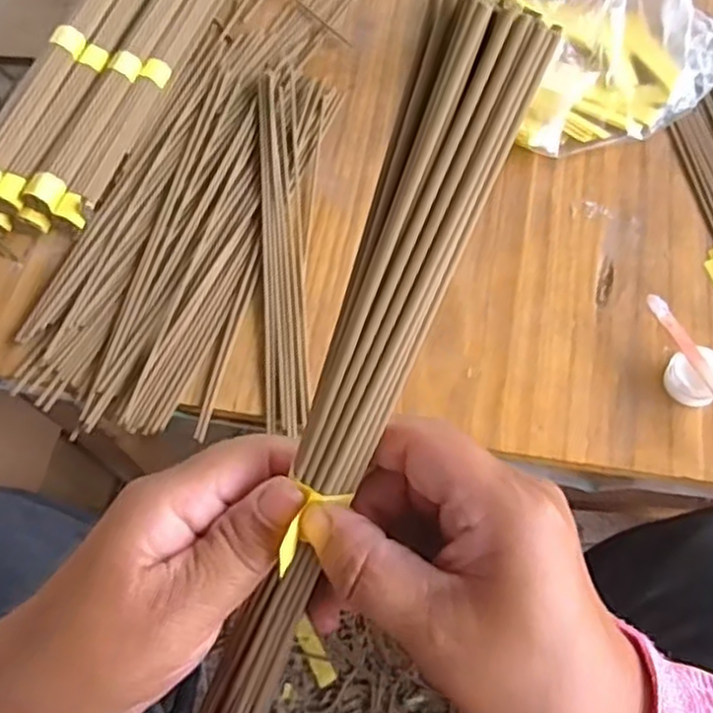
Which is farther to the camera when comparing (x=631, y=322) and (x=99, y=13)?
(x=99, y=13)

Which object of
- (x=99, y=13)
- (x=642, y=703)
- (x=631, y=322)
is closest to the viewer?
(x=642, y=703)

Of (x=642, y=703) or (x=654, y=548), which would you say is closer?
(x=642, y=703)

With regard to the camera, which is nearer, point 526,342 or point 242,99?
point 526,342

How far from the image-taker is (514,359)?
0.491 m

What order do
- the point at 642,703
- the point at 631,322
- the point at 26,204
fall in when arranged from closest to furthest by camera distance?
the point at 642,703 → the point at 631,322 → the point at 26,204

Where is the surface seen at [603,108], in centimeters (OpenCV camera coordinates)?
(20.2, -20.2, 55.0)

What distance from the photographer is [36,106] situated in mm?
568

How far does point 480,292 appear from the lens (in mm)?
518

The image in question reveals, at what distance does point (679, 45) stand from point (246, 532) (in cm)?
53.4

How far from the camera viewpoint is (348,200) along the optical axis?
1.845 ft

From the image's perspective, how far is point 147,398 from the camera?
50.1cm

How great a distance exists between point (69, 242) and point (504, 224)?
1.070 feet

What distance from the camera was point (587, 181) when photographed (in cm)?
54.9

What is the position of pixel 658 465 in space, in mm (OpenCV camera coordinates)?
(197, 71, 449)

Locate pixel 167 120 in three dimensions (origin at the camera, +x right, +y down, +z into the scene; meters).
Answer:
(-0.151, -0.195, 0.601)

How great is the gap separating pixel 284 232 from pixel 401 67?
0.198m

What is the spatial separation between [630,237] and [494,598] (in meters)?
0.399

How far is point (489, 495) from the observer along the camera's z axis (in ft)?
0.670

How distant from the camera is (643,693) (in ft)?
0.704

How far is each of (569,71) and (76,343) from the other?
0.424 meters

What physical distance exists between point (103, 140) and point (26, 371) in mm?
189

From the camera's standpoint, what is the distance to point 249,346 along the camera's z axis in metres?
0.512
